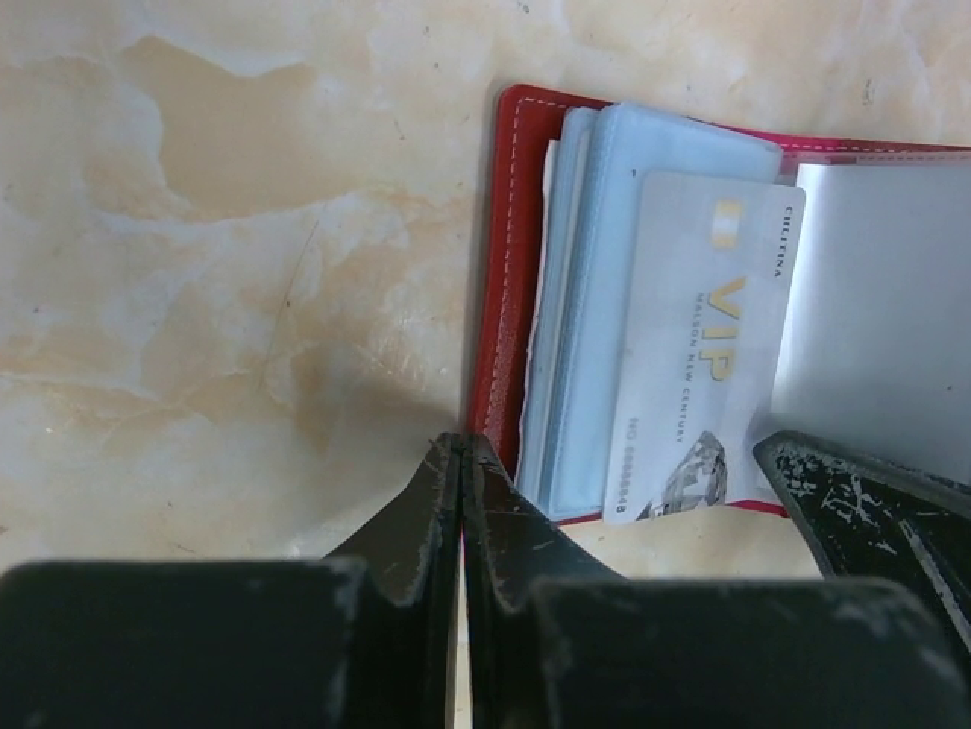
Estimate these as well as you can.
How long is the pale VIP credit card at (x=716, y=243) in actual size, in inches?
Roughly 3.3 inches
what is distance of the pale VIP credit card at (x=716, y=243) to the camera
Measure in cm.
Roughly 15.5 centimeters
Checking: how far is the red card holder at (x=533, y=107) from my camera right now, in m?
Roughly 0.139 meters
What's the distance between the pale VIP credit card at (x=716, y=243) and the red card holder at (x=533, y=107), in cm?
Roughly 5.5 centimeters
